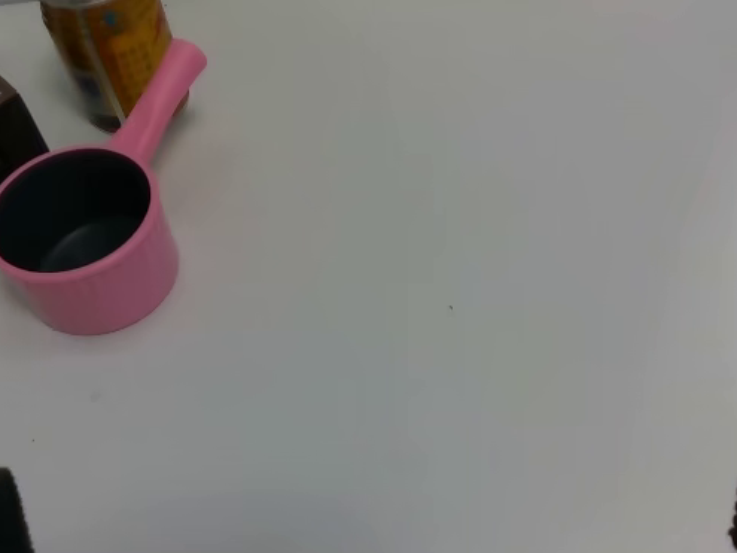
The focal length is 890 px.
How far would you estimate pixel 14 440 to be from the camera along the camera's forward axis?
38.0 cm

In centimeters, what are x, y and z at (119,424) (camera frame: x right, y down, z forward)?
(-10.7, 6.3, 38.0)

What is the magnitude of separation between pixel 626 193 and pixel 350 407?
0.566 feet

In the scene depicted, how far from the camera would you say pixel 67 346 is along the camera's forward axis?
41.0cm

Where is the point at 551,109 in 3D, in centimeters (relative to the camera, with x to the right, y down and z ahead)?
(9.6, -8.7, 48.0)

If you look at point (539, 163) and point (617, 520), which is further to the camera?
point (539, 163)

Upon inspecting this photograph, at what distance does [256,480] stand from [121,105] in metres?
0.223

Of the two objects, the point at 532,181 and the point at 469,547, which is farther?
the point at 532,181

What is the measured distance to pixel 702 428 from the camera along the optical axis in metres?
0.353

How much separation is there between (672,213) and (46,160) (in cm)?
29.0

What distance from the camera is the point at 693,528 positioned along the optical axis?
328mm

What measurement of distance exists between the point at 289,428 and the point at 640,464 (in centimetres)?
13.9

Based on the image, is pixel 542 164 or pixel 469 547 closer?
pixel 469 547

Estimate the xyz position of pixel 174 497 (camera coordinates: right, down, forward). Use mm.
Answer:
(-78, 89, 356)

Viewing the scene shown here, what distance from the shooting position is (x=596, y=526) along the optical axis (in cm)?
33.1

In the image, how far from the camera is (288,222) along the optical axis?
0.446 metres

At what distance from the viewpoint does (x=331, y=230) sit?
440mm

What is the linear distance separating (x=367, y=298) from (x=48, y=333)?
5.90 inches

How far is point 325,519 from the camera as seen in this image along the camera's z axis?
0.343 meters

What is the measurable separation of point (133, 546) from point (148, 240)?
0.128m

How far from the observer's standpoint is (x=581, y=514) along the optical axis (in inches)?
13.19
